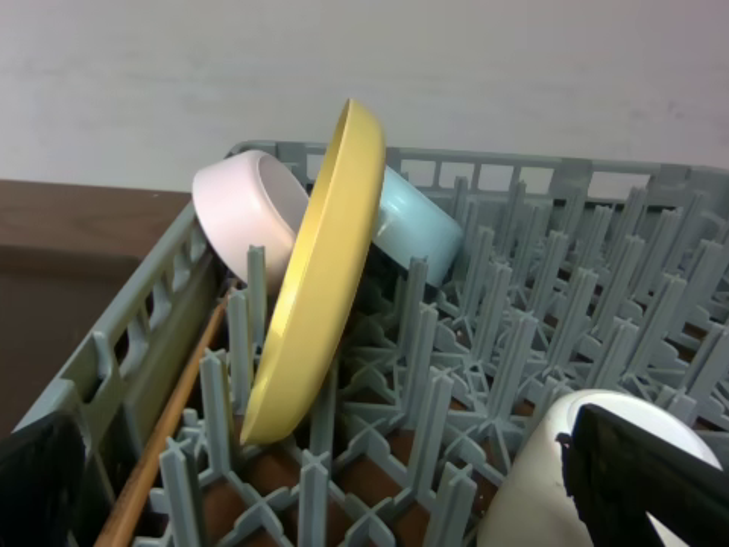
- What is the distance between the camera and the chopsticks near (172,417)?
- 27.8 cm
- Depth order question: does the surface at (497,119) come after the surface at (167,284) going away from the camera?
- yes
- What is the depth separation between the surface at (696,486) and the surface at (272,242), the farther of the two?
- 27.0 cm
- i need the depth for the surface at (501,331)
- 38.0 cm
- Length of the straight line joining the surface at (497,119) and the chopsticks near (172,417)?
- 46.4 cm
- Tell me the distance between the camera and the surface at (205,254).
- 36.5 cm
